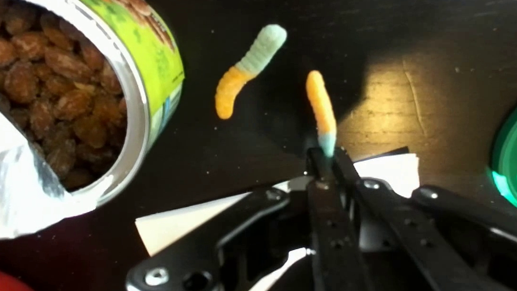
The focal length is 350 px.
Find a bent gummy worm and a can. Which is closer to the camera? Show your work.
Bent gummy worm: pixel (271, 38), depth ≈ 16.0 cm
Can: pixel (100, 6), depth ≈ 11.1 cm
Compare the depths: 11.1 < 16.0
Closer to the camera: can
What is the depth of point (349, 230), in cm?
9.5
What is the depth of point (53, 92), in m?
0.140
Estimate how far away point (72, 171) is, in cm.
14.4
